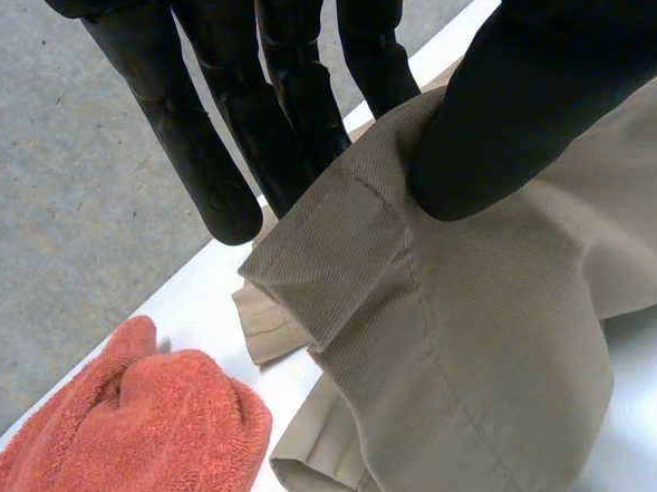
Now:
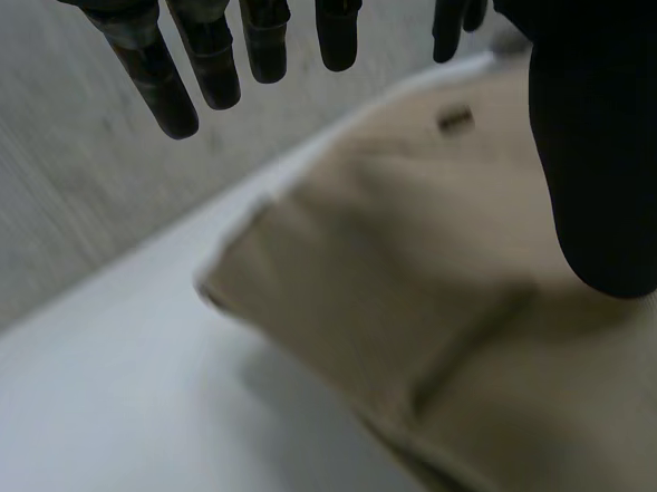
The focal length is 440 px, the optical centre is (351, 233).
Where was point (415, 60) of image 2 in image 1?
out of view
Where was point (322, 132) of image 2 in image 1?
[442, 29]
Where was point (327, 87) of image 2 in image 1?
out of view
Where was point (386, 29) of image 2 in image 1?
out of view
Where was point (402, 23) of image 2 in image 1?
out of view
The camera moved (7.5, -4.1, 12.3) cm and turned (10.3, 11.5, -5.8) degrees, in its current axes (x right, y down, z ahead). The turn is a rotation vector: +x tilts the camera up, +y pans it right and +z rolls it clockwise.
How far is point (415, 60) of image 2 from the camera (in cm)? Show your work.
Match in image 1: out of view, so can't triangulate
Estimated depth: about 86.2 cm
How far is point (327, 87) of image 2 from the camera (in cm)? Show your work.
Match in image 1: out of view, so can't triangulate
Estimated depth: about 73.8 cm
